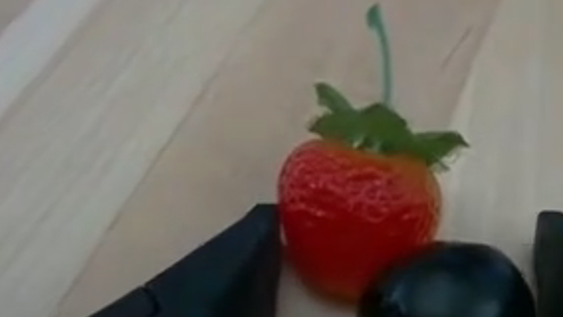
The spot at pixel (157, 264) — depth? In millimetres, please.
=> 110 mm, roughly.
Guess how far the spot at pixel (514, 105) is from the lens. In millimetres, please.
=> 121 mm.
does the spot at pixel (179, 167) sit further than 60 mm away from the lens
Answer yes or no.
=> Yes
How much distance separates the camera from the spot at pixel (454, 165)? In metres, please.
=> It's roughly 0.116 m from the lens.
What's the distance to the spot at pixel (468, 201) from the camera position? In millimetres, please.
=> Roughly 112 mm.
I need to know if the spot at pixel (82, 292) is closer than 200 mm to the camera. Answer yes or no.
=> Yes
